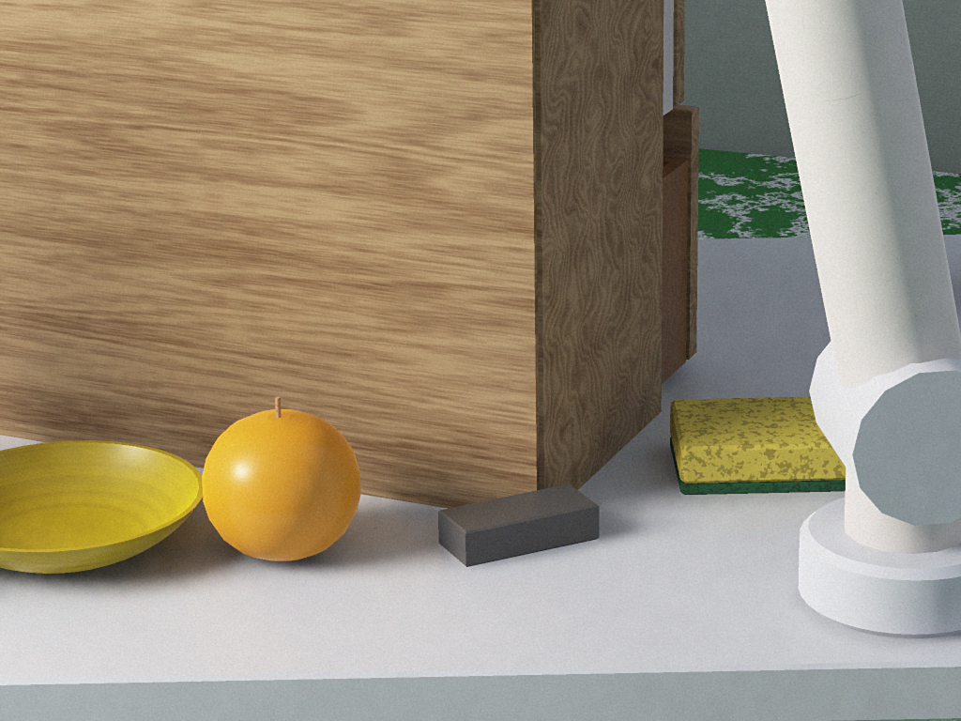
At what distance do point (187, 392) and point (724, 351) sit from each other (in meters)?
0.344

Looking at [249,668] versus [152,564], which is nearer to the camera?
[249,668]

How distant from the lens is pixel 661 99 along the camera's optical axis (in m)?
1.499

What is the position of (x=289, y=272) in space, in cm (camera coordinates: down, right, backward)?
(-4.5, -9.7, -143.4)

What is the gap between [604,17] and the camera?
55.47 inches

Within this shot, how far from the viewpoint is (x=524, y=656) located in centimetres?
127.8

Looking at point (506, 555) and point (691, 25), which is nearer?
point (506, 555)

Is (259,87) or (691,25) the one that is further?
(691,25)

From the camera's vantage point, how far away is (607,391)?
1481 millimetres

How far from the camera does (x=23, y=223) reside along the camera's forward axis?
149.4cm

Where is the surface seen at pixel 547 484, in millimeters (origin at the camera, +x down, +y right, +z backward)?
(63, 34, -1420)

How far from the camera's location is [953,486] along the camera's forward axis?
4.167 feet

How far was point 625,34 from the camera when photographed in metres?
1.438

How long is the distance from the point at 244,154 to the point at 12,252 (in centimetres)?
16.0

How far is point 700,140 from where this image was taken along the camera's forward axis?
4.598 meters

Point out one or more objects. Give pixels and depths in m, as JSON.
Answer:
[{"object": "bowl", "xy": [89, 503], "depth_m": 1.441}, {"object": "block", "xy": [518, 525], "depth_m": 1.376}]

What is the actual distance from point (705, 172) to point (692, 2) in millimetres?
282

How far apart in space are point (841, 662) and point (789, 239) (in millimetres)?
625
